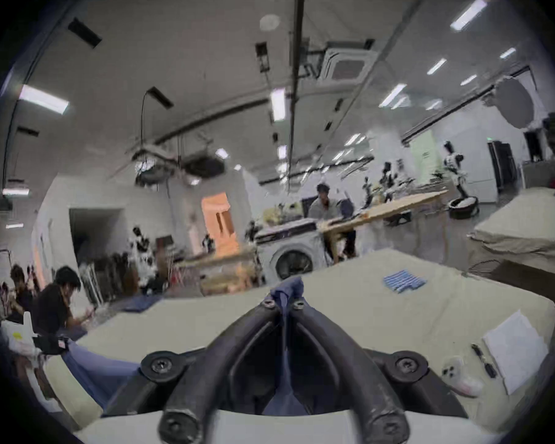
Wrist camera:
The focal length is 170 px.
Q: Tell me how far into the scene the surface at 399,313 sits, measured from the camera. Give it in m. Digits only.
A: 0.43
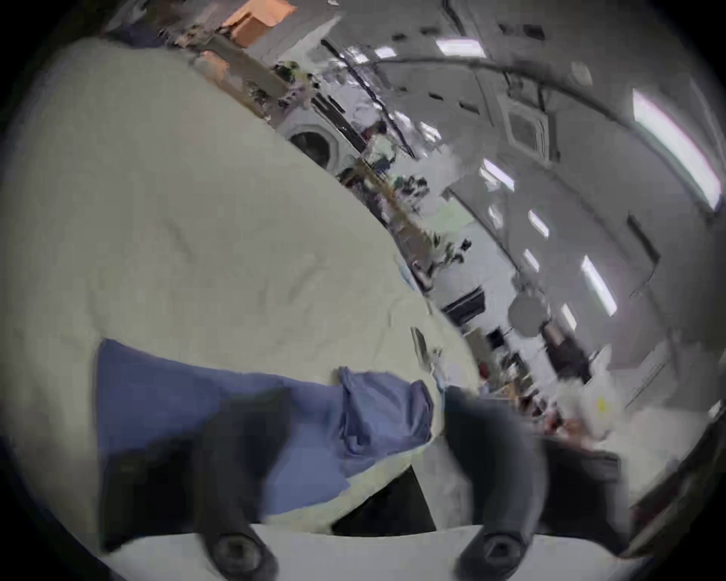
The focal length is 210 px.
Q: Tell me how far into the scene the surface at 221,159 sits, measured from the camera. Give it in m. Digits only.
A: 0.30
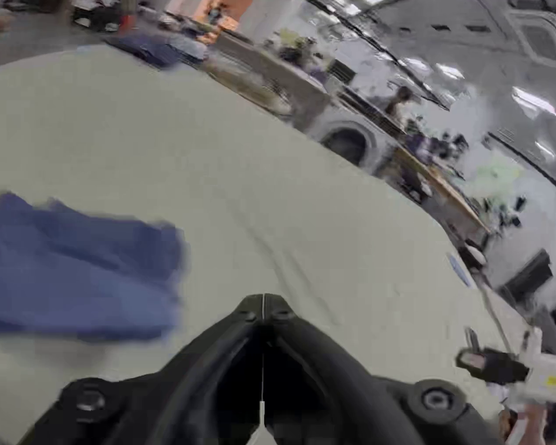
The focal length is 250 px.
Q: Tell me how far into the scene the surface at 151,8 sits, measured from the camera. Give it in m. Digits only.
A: 3.57
